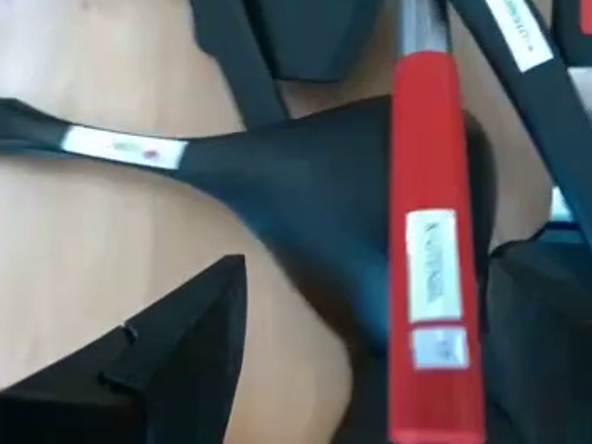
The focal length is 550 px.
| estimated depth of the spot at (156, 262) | 248 mm |
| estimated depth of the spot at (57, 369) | 65 mm |
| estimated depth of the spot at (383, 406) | 201 mm |
